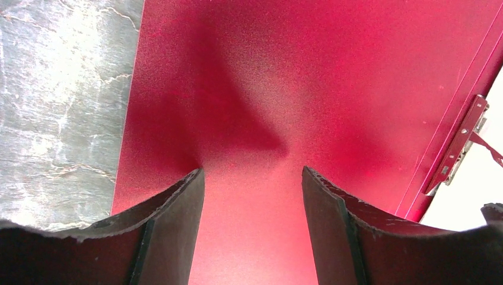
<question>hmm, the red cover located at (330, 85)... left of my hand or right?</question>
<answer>right</answer>
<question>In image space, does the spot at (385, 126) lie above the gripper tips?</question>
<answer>yes</answer>
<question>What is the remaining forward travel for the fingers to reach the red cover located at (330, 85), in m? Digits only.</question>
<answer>0.051</answer>
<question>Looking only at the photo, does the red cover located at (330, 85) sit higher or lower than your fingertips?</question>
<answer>higher</answer>
